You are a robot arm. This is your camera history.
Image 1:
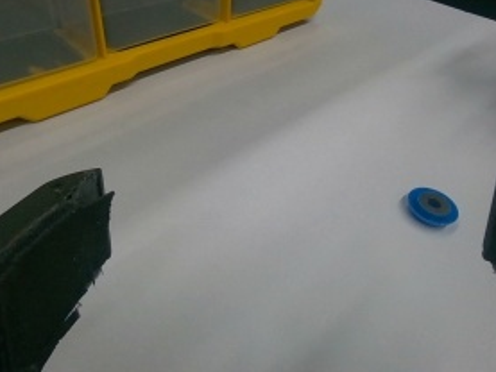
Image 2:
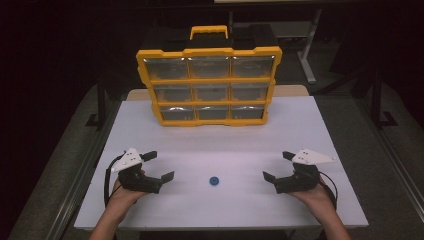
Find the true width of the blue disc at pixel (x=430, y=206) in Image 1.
30 millimeters

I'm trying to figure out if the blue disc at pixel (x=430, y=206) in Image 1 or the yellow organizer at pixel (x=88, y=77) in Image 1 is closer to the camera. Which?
The blue disc

